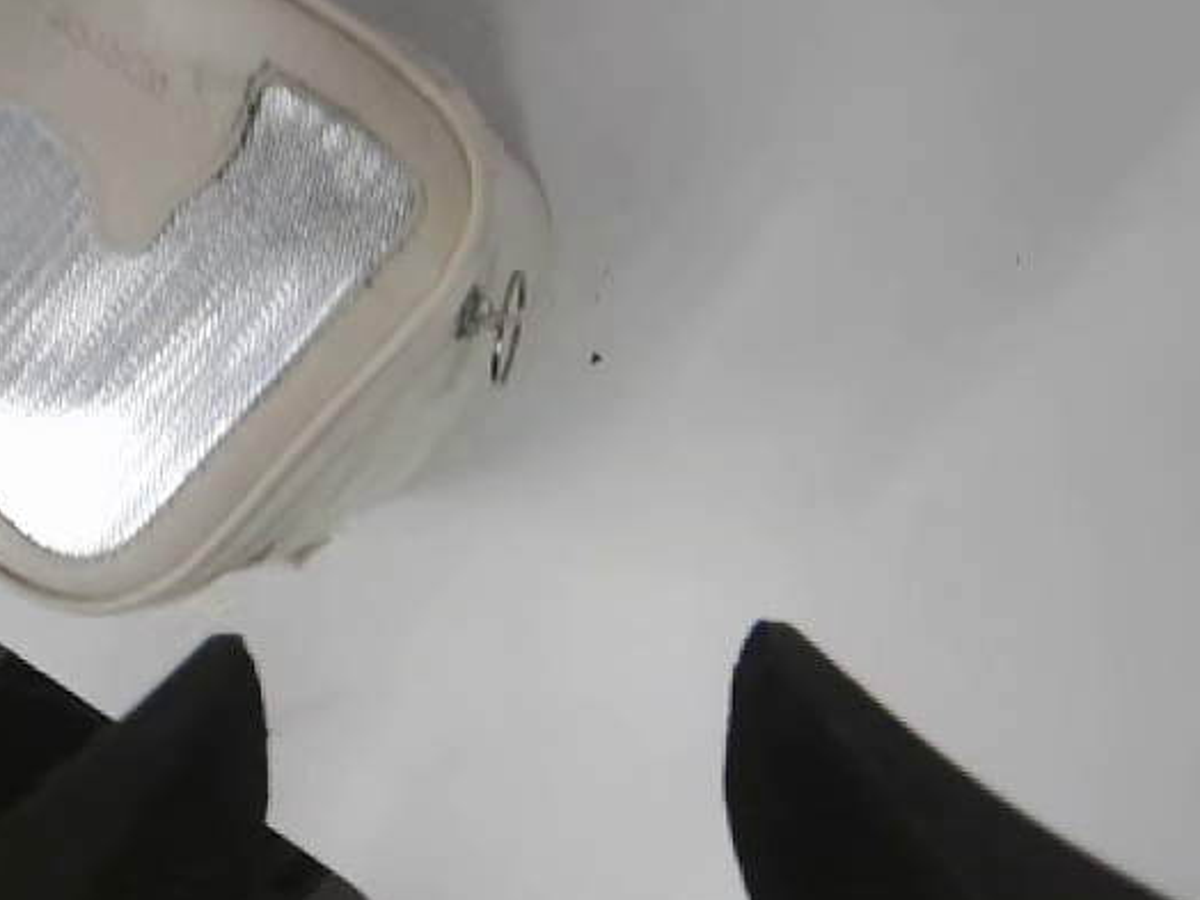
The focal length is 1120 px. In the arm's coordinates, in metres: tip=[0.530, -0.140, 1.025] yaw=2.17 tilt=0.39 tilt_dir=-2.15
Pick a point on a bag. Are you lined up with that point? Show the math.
Bag: pixel (154, 264)
Spot straight below the gripper: (601, 519)
Offset right in the image ≈ -0.082 m
Offset up in the image ≈ 0.063 m
Image right, in the arm's axes = (cos(yaw), sin(yaw)) = (cos(2.17), sin(2.17)) = (-0.564, 0.826)
Image up, in the arm's axes = (-sin(yaw), cos(yaw)) = (-0.826, -0.564)
Move = offset right · image right + offset up · image up = -0.082 · (-0.564, 0.826) + 0.063 · (-0.826, -0.564) = (-0.006, -0.103) m
Goal = tip + move = (0.530, -0.140) + (-0.006, -0.103) = (0.524, -0.243) m
Length of the move = √((-0.006)² + (-0.103)²) = 0.103 m
Lined up (within 0.02 m)? 0.103 ≥ 0.02, so no
